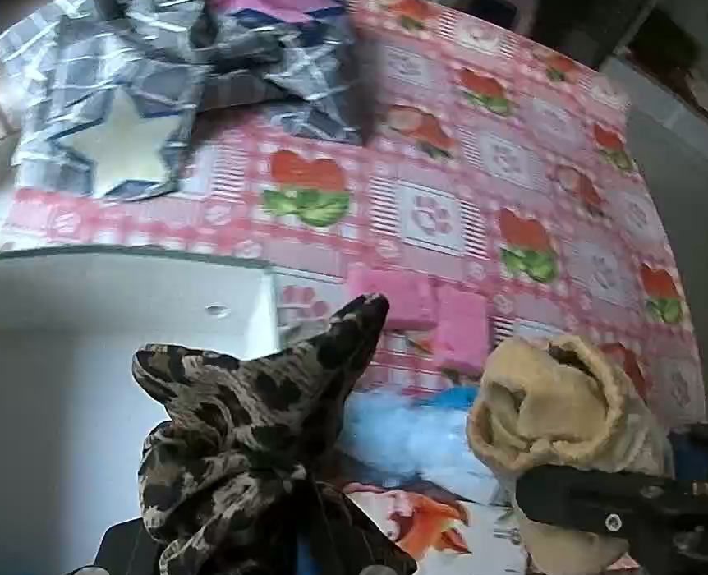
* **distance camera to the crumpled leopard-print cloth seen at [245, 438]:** 8.1 cm
